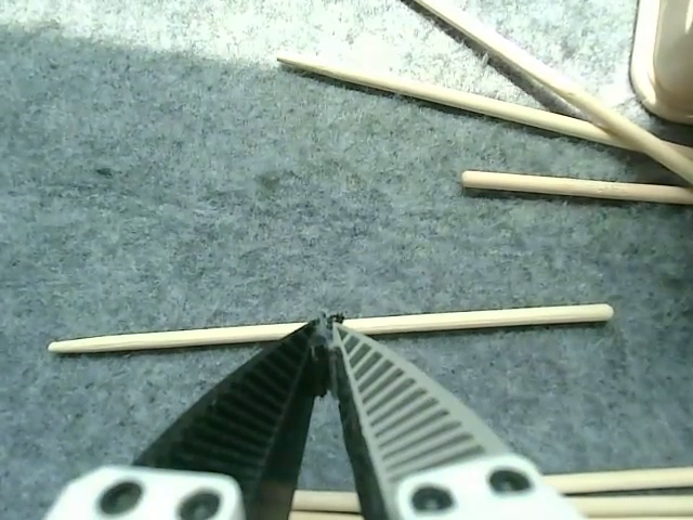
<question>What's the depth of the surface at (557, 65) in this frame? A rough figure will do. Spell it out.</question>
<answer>eighteen centimetres</answer>
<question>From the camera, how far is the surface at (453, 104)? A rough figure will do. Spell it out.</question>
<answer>seventeen centimetres</answer>
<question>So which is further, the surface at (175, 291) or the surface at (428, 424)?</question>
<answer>the surface at (175, 291)</answer>
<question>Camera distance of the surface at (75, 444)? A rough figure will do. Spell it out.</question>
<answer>seventeen centimetres</answer>
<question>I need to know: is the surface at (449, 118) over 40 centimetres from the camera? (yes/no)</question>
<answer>no</answer>
